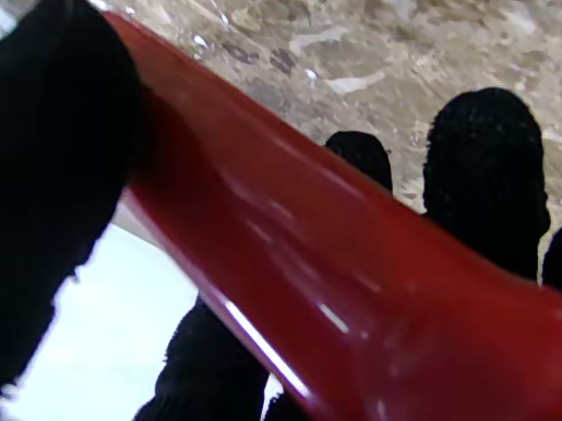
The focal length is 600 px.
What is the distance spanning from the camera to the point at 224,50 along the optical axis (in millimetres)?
188

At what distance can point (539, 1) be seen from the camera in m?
0.112

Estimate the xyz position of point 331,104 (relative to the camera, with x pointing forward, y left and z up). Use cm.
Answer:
(18.5, -1.6, 3.3)

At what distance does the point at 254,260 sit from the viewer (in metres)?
0.086

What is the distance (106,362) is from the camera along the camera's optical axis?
2.004 feet

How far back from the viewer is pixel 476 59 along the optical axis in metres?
0.135

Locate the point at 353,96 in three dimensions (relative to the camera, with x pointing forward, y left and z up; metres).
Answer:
(0.176, -0.021, 0.034)

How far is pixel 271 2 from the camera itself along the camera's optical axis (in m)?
0.155

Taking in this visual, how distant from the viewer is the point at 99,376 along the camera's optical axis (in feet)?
1.988

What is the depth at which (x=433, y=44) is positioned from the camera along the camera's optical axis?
0.451ft

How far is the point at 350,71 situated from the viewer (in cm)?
16.4
